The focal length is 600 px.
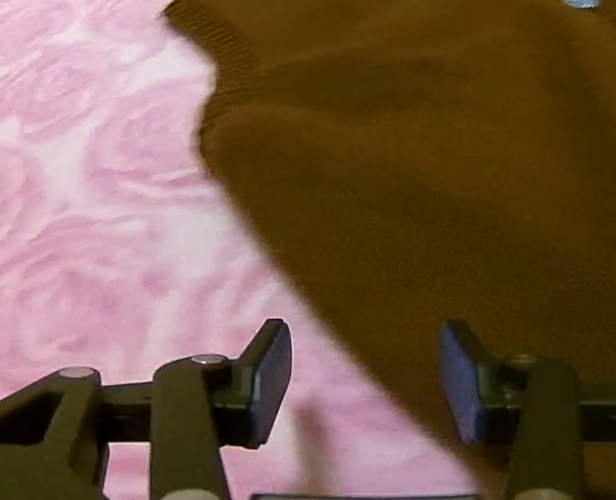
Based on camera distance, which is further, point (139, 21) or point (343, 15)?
point (139, 21)

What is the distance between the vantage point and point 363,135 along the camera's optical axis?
0.783ft

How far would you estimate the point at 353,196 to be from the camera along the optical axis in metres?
0.216

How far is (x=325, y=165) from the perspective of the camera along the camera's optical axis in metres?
0.227

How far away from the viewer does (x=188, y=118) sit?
305 millimetres

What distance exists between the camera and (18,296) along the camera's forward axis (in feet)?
0.750

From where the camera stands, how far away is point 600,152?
0.211m

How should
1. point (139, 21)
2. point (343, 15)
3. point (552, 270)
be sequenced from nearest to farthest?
point (552, 270)
point (343, 15)
point (139, 21)

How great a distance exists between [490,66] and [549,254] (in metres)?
0.125

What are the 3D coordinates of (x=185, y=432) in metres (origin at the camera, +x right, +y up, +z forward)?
(-0.018, -0.026, 0.083)

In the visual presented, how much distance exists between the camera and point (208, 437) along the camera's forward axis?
82 millimetres

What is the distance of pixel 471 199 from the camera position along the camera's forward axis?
0.204 m

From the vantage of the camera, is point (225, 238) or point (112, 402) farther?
point (225, 238)

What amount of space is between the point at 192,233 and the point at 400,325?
0.319 ft

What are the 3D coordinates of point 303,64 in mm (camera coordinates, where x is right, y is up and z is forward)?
(-3, 93, 291)

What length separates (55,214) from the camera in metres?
0.262

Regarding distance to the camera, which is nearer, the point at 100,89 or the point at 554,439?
the point at 554,439

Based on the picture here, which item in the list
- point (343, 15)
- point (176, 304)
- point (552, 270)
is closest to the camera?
point (552, 270)

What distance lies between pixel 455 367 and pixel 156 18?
1.204ft

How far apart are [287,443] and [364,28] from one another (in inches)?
9.24

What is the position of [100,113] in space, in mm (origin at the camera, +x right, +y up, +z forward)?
(-121, 76, 323)

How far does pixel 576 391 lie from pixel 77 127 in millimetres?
300

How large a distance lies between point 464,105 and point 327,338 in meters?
0.124
